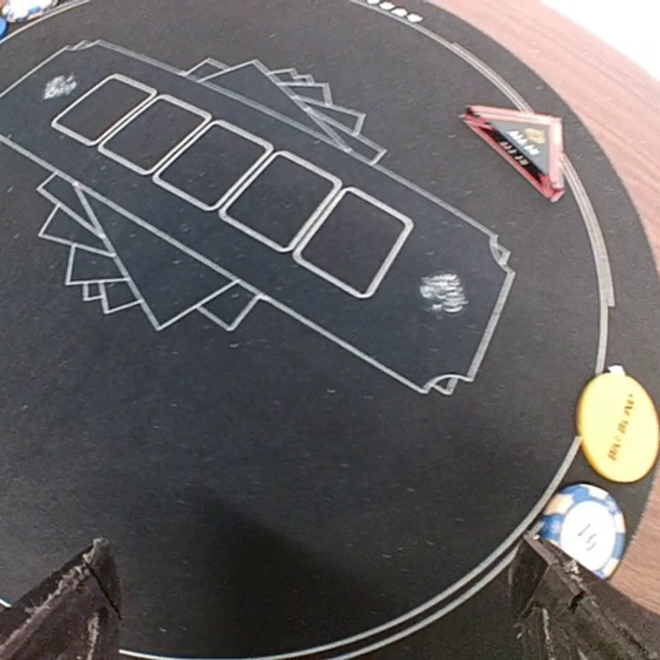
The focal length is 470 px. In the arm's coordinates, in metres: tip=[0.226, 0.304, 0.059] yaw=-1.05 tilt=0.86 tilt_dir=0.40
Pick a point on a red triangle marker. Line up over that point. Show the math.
Red triangle marker: at (516, 145)
Where the gripper would land: (299, 562)
Gap right in the image: about 0.116 m
Gap up in the image: about 0.190 m
Image right, in the arm's axes = (cos(yaw), sin(yaw)) = (cos(-1.05), sin(-1.05)) = (0.498, -0.867)
Image up, in the arm's axes = (-sin(yaw), cos(yaw)) = (0.867, 0.498)
Move = gap right * image right + gap up * image up = 0.116 * (0.498, -0.867) + 0.190 * (0.867, 0.498) = (0.222, -0.006) m
New position = tip + move = (0.226, 0.304) + (0.222, -0.006) = (0.448, 0.298) m
Length of the move = sqrt(0.222^2 + (-0.006)^2) = 0.222 m
Lined up before moving (within 0.02 m)? 0.222 >= 0.02, so no
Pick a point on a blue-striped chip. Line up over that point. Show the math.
Blue-striped chip: at (587, 530)
Where the gripper would land: (299, 562)
Gap right in the image: about 0.109 m
Gap up in the image: about 0.000 m
Image right, in the arm's axes = (cos(yaw), sin(yaw)) = (cos(-1.05), sin(-1.05)) = (0.498, -0.867)
Image up, in the arm's axes = (-sin(yaw), cos(yaw)) = (0.867, 0.498)
Move = gap right * image right + gap up * image up = 0.109 * (0.498, -0.867) + 0.000 * (0.867, 0.498) = (0.054, -0.095) m
New position = tip + move = (0.226, 0.304) + (0.054, -0.095) = (0.280, 0.209) m
Length of the move = sqrt(0.054^2 + (-0.095)^2) = 0.109 m
Lined up before moving (within 0.02 m)? 0.109 >= 0.02, so no
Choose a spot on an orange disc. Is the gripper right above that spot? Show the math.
Orange disc: at (619, 426)
Where the gripper would land: (299, 562)
Gap right in the image: about 0.138 m
Gap up in the image: about 0.040 m
Image right, in the arm's axes = (cos(yaw), sin(yaw)) = (cos(-1.05), sin(-1.05)) = (0.498, -0.867)
Image up, in the arm's axes = (-sin(yaw), cos(yaw)) = (0.867, 0.498)
Move = gap right * image right + gap up * image up = 0.138 * (0.498, -0.867) + 0.040 * (0.867, 0.498) = (0.103, -0.100) m
New position = tip + move = (0.226, 0.304) + (0.103, -0.100) = (0.329, 0.204) m
Length of the move = sqrt(0.103^2 + (-0.100)^2) = 0.144 m
Lined up (within 0.02 m)? 0.144 >= 0.02, so no
